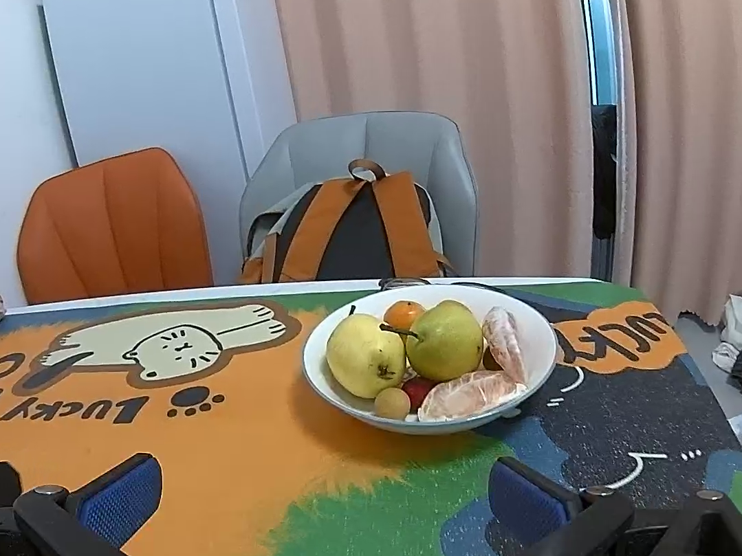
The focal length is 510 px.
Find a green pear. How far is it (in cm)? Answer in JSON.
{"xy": [446, 336], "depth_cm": 35.7}
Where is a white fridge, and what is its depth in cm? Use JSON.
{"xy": [168, 47], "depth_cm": 105.7}
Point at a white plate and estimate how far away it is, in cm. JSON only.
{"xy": [534, 330], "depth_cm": 40.6}
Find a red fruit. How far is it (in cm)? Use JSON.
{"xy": [416, 389], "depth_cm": 37.5}
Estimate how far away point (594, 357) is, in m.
0.41
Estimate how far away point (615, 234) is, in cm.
153.0
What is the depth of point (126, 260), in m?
1.20
